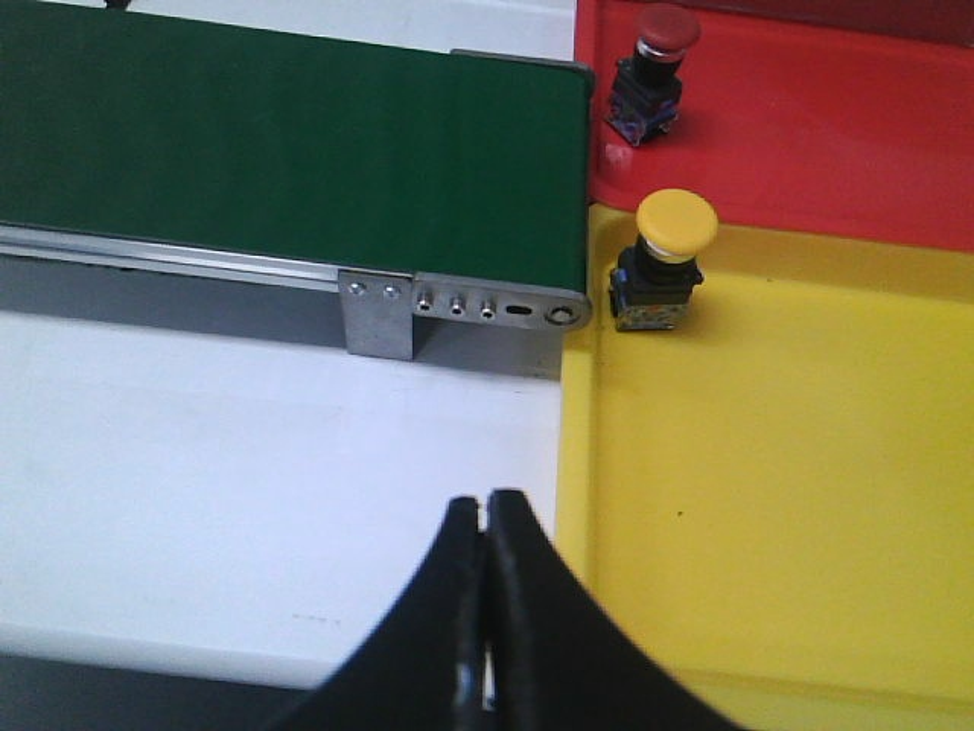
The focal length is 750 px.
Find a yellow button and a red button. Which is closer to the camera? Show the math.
Yellow button: pixel (674, 220), depth ≈ 34.5 cm
Red button: pixel (667, 26), depth ≈ 42.4 cm
Comparison: 34.5 < 42.4
Closer: yellow button
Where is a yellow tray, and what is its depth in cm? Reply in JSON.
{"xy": [766, 491], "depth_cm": 35.8}
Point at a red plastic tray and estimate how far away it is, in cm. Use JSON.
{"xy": [824, 130], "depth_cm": 49.6}
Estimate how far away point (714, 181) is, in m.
0.47
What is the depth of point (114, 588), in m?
0.32
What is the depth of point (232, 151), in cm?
35.7
